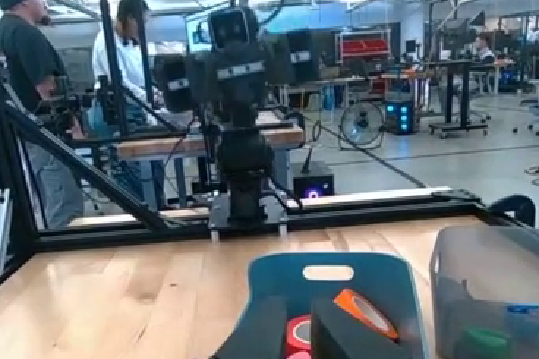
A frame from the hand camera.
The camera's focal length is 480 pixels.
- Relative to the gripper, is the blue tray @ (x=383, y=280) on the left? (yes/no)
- no
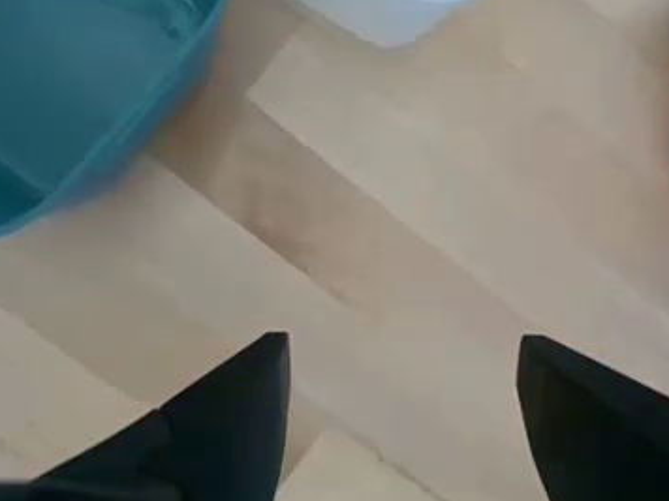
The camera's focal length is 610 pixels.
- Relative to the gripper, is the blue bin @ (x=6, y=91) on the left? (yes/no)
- yes
